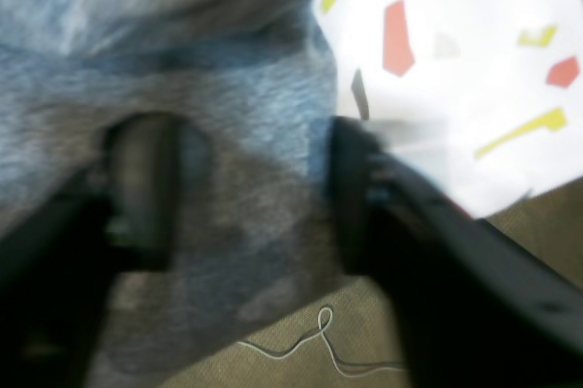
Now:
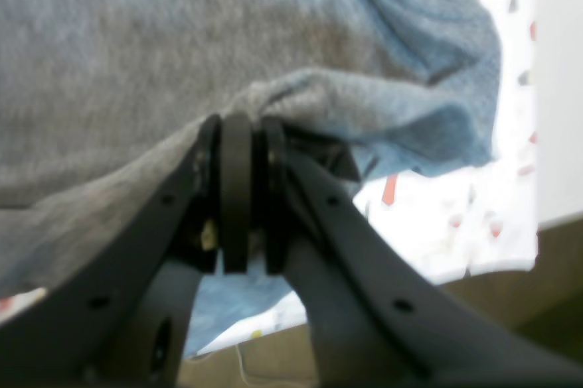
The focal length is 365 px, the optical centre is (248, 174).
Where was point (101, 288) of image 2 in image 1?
on the gripper
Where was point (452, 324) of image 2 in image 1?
on the gripper
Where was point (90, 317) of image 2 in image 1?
on the gripper
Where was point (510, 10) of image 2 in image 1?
out of view
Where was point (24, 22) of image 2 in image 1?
out of view
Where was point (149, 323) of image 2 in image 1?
on the gripper
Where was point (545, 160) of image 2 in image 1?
out of view
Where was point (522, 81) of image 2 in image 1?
out of view
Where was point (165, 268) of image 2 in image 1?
on the gripper
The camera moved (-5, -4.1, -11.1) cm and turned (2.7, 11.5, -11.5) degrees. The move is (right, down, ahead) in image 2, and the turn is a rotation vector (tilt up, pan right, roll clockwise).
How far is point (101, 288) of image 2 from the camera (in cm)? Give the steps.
Match in image 1: it moves with the camera, so can't triangulate
Estimated depth: about 6.0 cm
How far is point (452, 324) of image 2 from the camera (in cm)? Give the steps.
Match in image 1: it moves with the camera, so can't triangulate
Estimated depth: about 5.4 cm
